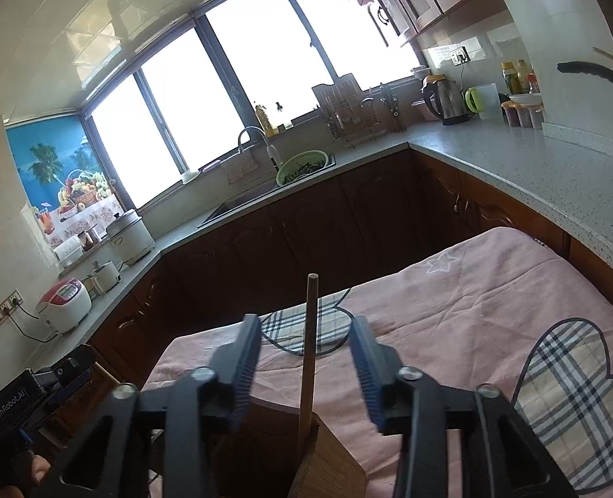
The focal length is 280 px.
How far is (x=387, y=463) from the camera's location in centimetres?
19.5

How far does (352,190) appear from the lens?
121.5cm

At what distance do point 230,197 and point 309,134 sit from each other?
0.689m

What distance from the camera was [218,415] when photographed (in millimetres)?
64

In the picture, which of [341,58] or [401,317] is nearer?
[401,317]

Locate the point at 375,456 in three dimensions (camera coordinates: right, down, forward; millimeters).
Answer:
(68, 203, 207)

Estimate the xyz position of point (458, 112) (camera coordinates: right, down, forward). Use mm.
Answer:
(707, -634, 1021)

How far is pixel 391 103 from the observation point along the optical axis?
1311mm

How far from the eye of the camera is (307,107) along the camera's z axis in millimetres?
1702

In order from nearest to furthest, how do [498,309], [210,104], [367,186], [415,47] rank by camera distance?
[498,309] < [367,186] < [415,47] < [210,104]

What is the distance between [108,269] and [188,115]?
4.176 ft

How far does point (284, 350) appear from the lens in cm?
40.4

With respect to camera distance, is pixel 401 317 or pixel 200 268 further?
pixel 200 268

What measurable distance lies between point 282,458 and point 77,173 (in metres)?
2.411

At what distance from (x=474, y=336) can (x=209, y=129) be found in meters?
2.057

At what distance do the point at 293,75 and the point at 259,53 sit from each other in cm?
30.3

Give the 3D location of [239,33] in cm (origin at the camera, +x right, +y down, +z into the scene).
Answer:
(-47.4, -154.3, 147.4)

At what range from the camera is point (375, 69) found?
60.45 inches

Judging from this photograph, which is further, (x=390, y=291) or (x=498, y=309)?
(x=390, y=291)

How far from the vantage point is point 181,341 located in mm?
555

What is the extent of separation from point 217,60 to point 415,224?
67.95 inches

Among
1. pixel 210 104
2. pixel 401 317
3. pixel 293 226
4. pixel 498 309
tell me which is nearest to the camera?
pixel 498 309

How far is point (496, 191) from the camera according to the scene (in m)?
0.512
